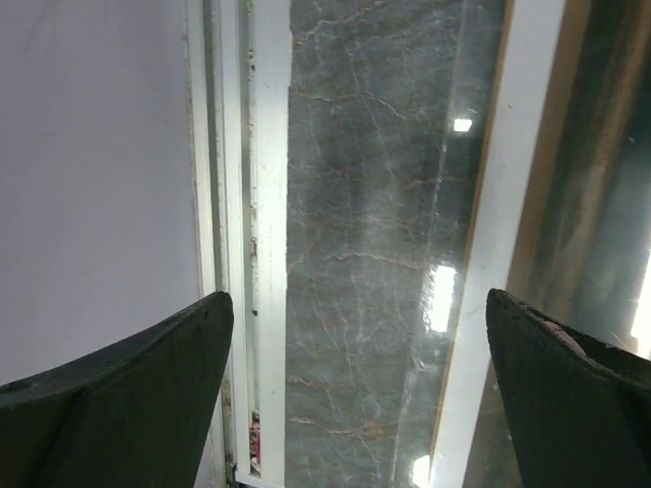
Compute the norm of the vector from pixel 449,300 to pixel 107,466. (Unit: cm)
Best guess: 15.1 cm.
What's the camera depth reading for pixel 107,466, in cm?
Maybe 7.9 cm.
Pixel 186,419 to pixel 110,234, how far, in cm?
Around 14.8 cm, point to point.
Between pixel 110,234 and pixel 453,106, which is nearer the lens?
Pixel 453,106, by the look of it.
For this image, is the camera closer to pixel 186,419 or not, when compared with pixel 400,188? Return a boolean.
True
